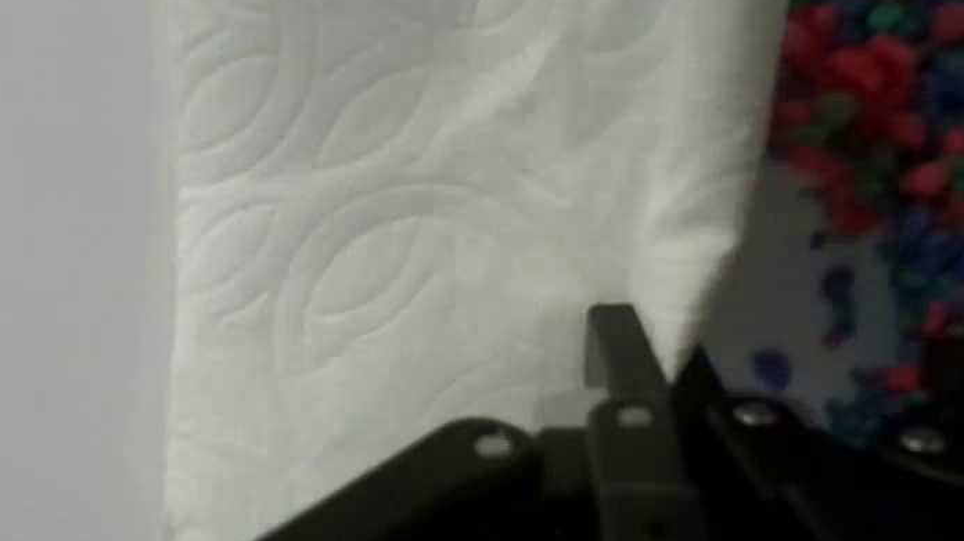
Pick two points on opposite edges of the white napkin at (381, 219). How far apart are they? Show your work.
True size: about 8.9 cm
Opposite edges: (179, 219), (744, 219)
Apparent size = 744 - 179 = 565 px
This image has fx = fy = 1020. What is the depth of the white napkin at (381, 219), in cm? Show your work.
Depth = focal length * true size / apparent size = 1020 * 8.9 / 565 = 16.1 cm
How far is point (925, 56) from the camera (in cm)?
16.4
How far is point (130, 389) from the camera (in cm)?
21.1
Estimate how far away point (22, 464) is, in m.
0.222
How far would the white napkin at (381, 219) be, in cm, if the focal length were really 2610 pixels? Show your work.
Depth = focal length * true size / apparent size = 2610 * 8.9 / 565 = 41.1 cm
